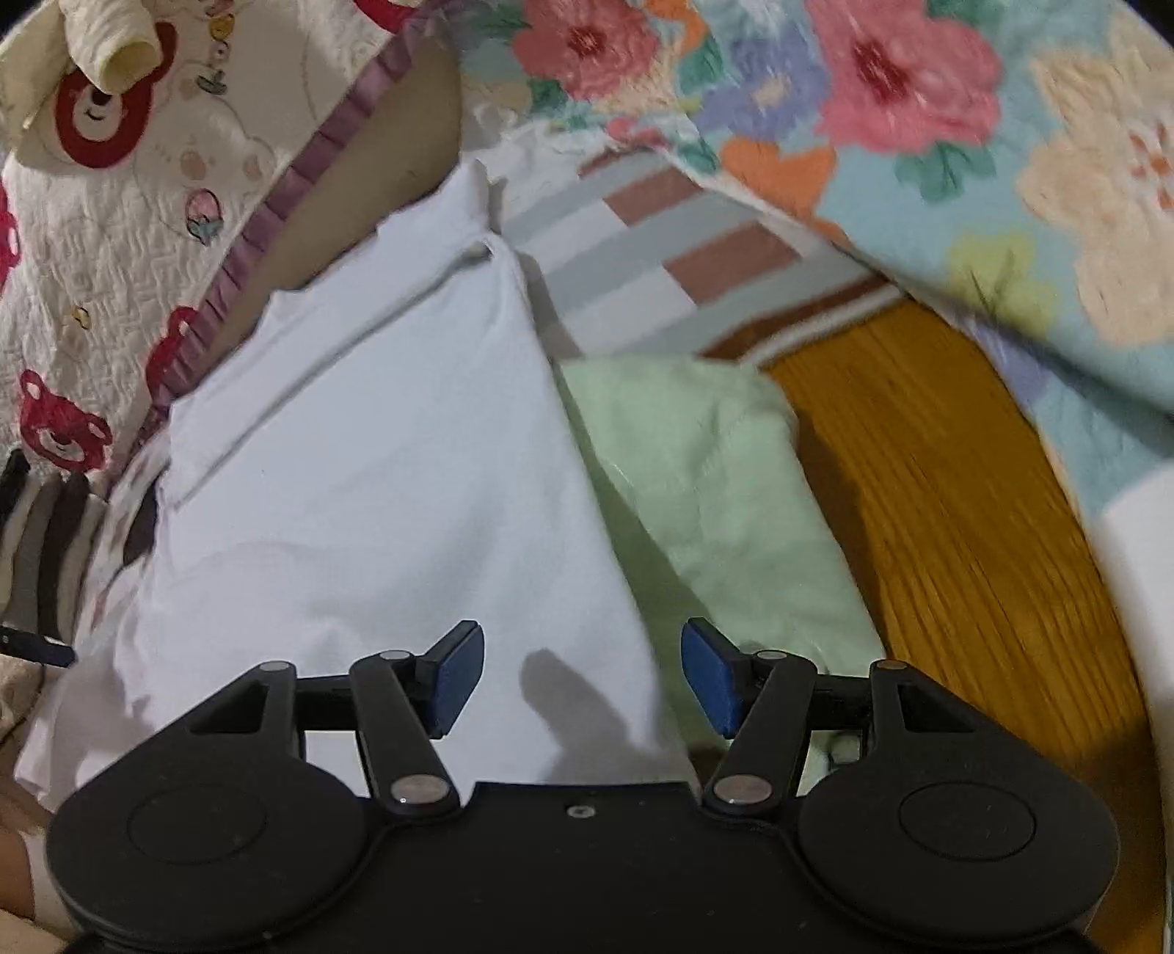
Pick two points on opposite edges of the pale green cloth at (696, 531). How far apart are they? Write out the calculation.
Real span ≈ 6.8 cm
Opposite edges: (618, 561), (809, 489)
Apparent span = √((809 - 618)² + (561 - 489)²) = 204 px
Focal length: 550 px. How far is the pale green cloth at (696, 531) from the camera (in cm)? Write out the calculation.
Depth = focal length · real span / apparent span = 550 · 6.8 / 204 = 18.3 cm
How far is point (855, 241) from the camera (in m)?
0.223
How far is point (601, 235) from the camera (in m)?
0.364
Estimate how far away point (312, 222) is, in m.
0.598
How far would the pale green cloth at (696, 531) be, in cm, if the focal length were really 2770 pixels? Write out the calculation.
Depth = focal length · real span / apparent span = 2770 · 6.8 / 204 = 92.3 cm
